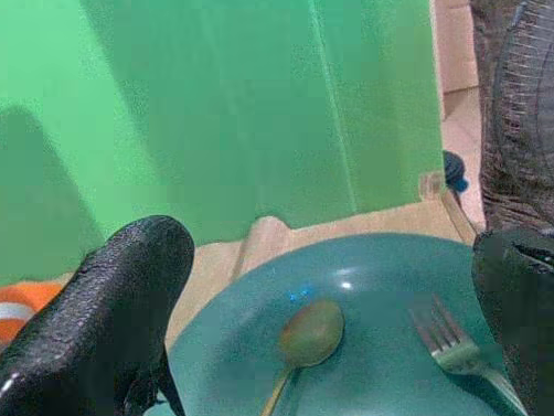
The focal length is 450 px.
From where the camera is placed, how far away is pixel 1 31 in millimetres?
333

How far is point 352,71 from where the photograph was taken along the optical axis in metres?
0.329

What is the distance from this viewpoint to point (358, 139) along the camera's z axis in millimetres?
355

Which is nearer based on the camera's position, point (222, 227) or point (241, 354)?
point (241, 354)

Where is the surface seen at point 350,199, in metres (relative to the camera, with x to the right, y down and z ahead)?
(0.063, -0.007, 0.383)

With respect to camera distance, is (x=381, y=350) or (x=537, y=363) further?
(x=381, y=350)

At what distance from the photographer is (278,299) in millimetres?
284

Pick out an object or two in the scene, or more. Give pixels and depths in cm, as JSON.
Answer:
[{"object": "fork", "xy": [456, 352], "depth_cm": 21.9}, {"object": "spoon", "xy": [297, 352], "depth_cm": 24.2}]

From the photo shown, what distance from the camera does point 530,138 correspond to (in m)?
0.520

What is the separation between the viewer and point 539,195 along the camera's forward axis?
58.6 centimetres

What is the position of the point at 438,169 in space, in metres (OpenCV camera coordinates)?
(0.134, -0.032, 0.365)

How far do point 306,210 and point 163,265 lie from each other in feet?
1.010

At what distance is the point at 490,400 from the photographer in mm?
198

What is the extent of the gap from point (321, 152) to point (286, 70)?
72mm

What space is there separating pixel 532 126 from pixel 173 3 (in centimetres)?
41.8

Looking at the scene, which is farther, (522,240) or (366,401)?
(366,401)

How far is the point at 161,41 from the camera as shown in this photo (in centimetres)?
32.9

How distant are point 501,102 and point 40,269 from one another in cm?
57.0
